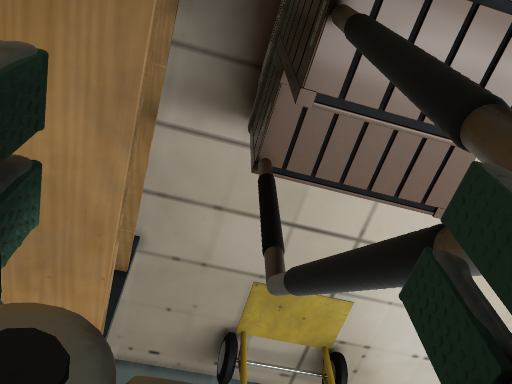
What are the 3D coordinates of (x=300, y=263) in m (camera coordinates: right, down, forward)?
(0.165, 0.266, 1.702)

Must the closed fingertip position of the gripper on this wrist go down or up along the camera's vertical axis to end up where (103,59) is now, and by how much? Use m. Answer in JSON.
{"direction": "up", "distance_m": 0.134}

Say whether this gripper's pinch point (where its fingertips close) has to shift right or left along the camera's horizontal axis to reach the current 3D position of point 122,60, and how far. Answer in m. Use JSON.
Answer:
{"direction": "left", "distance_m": 0.133}

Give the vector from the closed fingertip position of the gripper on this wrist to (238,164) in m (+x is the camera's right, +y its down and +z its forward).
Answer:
(-0.056, -0.090, 1.368)

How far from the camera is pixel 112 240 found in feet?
1.869

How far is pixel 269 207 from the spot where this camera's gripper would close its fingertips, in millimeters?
724

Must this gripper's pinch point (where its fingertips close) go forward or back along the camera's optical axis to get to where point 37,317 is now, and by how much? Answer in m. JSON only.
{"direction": "back", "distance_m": 0.088}

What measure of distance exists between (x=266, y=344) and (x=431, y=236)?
5.684 feet

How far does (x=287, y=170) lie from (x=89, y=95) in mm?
650

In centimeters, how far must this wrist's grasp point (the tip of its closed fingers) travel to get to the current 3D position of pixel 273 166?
93.6

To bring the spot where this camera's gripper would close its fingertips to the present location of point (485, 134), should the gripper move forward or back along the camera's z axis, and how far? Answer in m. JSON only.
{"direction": "forward", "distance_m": 0.125}

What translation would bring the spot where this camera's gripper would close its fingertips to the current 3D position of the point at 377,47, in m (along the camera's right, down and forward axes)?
(0.121, -0.141, 0.320)

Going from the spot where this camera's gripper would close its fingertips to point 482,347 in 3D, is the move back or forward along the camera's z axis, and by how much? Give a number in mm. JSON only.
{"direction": "back", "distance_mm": 22}

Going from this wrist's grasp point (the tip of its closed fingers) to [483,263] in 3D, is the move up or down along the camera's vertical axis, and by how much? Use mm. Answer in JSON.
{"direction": "down", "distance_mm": 18}

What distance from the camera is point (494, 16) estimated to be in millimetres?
694

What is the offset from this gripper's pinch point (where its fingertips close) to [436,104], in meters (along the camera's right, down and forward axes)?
(0.123, -0.059, 0.180)

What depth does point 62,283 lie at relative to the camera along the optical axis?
1.970ft

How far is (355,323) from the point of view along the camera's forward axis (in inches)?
73.17

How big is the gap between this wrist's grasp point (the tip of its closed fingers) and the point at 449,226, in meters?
0.057

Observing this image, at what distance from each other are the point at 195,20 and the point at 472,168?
1.267 m
